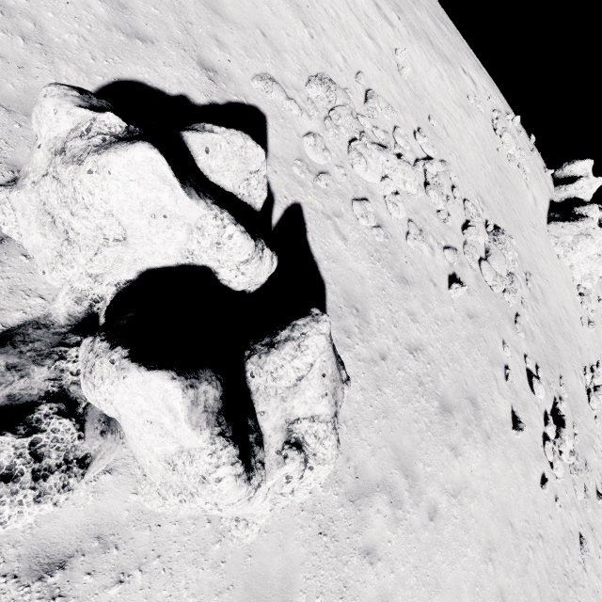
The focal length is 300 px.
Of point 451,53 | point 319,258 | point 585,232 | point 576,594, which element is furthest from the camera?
point 585,232

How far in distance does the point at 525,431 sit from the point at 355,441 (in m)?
9.88

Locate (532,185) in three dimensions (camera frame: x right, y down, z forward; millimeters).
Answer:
(16417, -8159, 21312)

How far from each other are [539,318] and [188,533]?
62.1 ft

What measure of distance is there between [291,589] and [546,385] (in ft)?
51.4

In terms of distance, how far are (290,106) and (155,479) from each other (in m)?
9.21

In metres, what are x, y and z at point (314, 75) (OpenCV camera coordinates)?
(0.45, -7.42, 9.91)

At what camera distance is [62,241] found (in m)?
3.99

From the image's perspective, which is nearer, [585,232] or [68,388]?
[68,388]

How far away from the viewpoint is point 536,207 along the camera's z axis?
20.7 m

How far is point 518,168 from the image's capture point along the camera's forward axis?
2023 cm

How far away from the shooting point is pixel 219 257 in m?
4.02

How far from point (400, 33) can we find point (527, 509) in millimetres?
21802

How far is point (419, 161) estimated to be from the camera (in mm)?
12164

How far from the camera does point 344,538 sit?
6031 mm

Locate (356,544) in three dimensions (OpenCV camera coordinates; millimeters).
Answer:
(1125, 4973, 6156)

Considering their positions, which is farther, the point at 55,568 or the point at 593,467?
the point at 593,467

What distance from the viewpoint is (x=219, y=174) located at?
13.8ft

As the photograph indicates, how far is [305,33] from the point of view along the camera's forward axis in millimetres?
10367

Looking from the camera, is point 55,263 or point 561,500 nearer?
point 55,263

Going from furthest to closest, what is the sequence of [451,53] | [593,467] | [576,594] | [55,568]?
[451,53], [593,467], [576,594], [55,568]

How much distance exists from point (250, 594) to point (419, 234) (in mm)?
10533

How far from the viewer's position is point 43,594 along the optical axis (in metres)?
3.39
